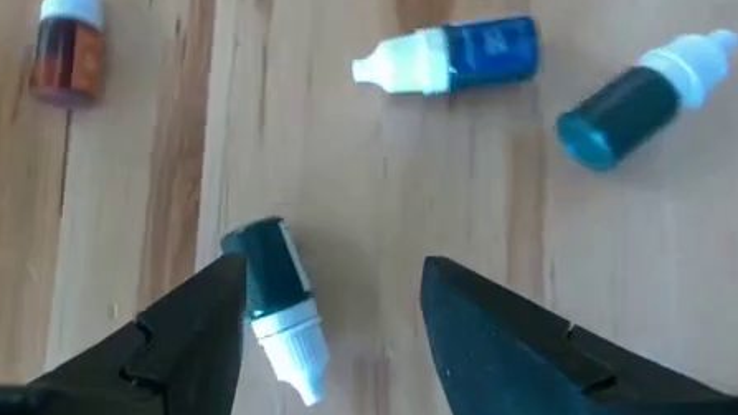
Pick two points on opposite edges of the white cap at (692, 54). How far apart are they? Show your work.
Real span ≈ 1.5 cm
Opposite edges: (675, 38), (721, 81)
Apparent span = √((721 - 675)² + (81 - 38)²) = 63 px
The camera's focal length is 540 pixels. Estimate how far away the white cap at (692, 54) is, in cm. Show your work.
Depth = focal length × real span / apparent span = 540 × 1.5 / 63 = 12.9 cm
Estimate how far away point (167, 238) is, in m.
0.16
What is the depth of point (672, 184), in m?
0.14
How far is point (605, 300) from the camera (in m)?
0.14
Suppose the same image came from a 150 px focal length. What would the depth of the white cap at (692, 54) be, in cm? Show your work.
Depth = focal length × real span / apparent span = 150 × 1.5 / 63 = 3.6 cm
